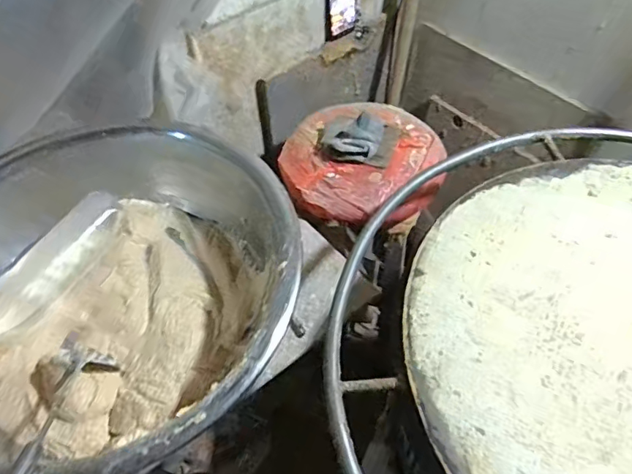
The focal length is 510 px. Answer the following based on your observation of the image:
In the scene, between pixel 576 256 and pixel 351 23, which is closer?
pixel 576 256

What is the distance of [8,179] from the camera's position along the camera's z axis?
2.764ft

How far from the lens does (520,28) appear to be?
113.3 cm

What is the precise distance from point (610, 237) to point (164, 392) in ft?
2.192

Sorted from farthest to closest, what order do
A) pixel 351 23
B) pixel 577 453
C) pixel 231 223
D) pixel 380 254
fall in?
pixel 351 23 → pixel 380 254 → pixel 231 223 → pixel 577 453

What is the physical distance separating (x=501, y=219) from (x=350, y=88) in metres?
0.721

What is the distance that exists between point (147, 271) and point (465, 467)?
612 millimetres

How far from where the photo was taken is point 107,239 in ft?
3.007

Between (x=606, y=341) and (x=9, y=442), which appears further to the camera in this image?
(x=9, y=442)

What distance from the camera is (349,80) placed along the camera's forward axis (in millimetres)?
1304

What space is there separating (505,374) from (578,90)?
74.4cm

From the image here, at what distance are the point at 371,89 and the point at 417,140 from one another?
43.8 cm

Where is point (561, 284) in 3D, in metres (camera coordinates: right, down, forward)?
(0.307, 0.058, 0.664)

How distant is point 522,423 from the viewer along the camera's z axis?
0.561m

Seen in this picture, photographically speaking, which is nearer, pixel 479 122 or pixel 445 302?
pixel 445 302

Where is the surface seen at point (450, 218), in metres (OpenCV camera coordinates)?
(0.190, -0.028, 0.735)

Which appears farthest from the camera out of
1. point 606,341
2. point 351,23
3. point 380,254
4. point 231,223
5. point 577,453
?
point 351,23

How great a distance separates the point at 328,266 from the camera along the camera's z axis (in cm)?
92.8

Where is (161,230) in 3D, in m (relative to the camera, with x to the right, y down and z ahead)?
(-0.298, -0.013, 0.959)

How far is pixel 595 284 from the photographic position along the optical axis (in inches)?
26.14

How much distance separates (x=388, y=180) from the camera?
96.7 cm

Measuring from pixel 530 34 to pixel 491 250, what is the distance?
26.22 inches

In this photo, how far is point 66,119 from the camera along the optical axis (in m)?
0.861
